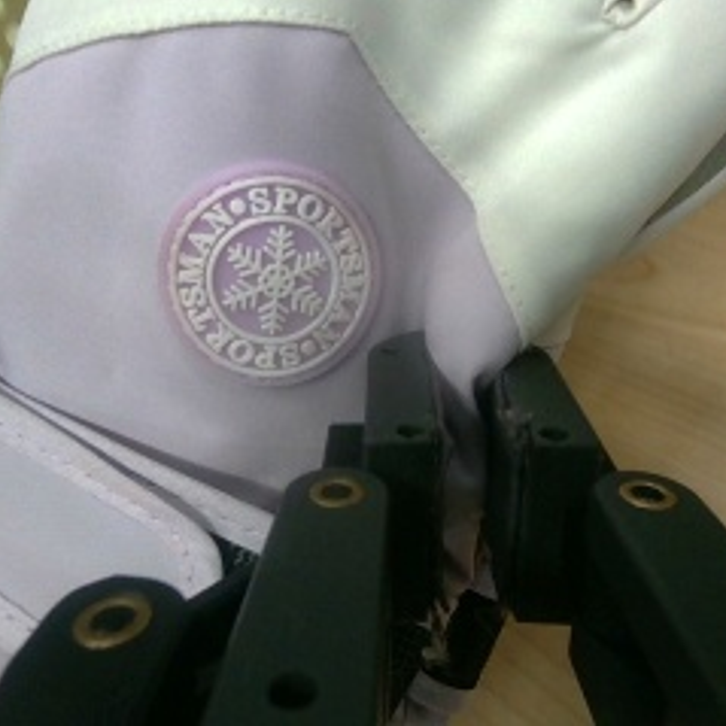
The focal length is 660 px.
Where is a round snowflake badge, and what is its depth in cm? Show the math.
Location: (271, 280)
Edges: (203, 194), (335, 353)
Size in the image = sqrt((335 - 203)^2 + (353 - 194)^2) = 207 px
Actual size: about 2.8 cm
Depth = focal length * actual size / size in the image = 660 * 2.8 / 207 = 8.9 cm
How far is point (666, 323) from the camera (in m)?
0.20
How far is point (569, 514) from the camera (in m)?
0.08
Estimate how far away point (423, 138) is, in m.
0.09
